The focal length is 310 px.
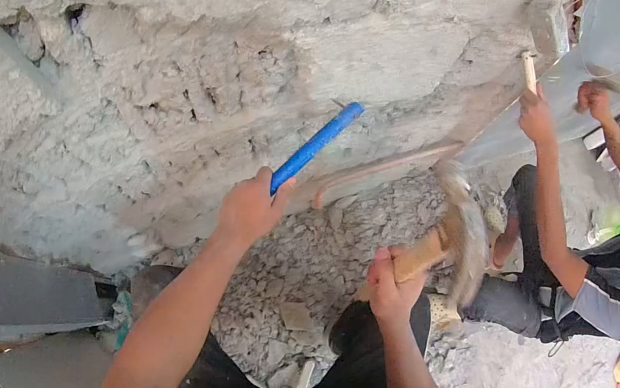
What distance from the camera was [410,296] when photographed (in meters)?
0.377

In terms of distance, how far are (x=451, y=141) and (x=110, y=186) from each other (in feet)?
3.398

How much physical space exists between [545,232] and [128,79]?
817mm

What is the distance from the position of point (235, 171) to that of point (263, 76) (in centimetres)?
31.6

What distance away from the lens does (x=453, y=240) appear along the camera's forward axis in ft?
0.824

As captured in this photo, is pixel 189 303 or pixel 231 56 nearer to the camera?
pixel 189 303

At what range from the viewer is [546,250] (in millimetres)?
539

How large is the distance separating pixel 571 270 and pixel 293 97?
69.9 centimetres

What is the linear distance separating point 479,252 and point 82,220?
32.11 inches

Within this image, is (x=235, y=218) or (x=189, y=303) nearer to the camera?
(x=189, y=303)

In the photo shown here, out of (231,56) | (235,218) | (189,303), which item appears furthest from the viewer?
(235,218)

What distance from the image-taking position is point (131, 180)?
21.98 inches

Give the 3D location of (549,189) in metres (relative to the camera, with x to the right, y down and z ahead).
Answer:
(0.518, -0.030, 0.527)

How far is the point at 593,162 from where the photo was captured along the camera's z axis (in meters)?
1.531

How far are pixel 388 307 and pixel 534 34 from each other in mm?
497

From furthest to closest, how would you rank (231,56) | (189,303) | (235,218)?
(235,218), (231,56), (189,303)

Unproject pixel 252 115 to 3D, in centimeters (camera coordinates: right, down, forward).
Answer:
(-10.4, -14.5, 54.7)

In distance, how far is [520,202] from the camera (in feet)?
3.117

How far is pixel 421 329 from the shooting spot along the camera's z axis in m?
0.534

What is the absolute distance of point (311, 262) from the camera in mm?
1064

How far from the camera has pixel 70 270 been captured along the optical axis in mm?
740

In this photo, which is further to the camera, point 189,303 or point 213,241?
point 213,241

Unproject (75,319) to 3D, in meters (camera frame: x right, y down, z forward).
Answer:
(-0.769, 0.370, 0.723)
